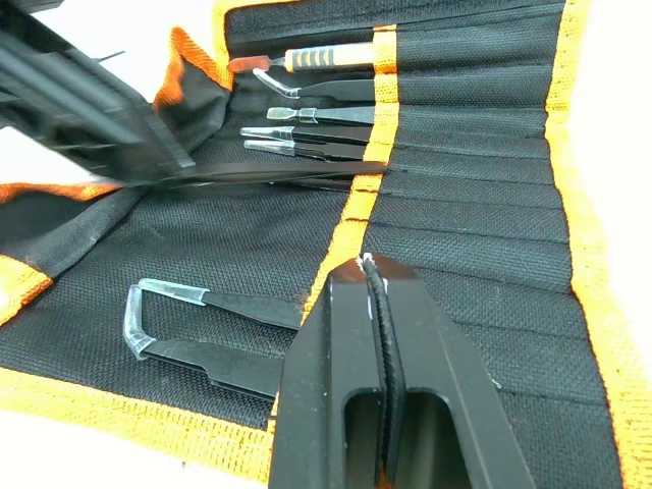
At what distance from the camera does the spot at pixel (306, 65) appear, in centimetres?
Around 17.9 cm.
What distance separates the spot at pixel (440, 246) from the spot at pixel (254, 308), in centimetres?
roughly 5.4 cm
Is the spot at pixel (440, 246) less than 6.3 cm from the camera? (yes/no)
no
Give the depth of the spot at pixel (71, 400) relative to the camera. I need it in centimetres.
The camera is 9.3 cm from the spot at pixel (71, 400).
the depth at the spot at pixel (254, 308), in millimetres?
103 mm, roughly.
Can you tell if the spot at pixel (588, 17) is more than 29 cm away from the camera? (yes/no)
no
